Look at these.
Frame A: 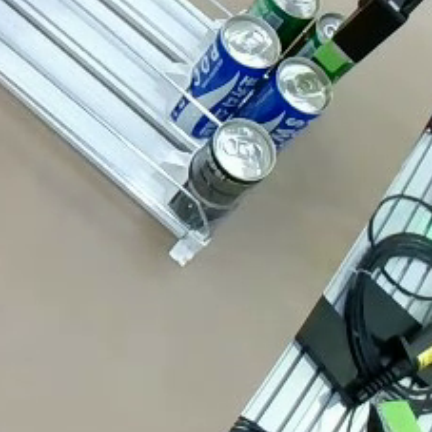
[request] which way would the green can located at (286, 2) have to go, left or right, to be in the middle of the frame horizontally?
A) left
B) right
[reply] A
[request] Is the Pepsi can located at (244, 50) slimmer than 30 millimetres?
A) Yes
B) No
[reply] B
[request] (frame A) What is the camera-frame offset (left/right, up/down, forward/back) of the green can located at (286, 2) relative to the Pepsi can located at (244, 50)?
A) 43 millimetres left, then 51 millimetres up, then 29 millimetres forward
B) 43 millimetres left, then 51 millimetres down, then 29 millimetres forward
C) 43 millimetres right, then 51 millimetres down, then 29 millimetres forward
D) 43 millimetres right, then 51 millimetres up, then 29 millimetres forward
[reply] D
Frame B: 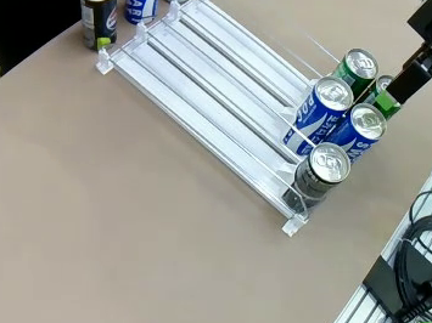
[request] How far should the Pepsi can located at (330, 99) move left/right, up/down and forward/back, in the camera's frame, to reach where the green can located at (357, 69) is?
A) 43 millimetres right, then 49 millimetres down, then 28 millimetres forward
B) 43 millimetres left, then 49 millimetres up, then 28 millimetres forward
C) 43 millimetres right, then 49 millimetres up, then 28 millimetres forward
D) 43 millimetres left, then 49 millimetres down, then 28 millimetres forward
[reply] C
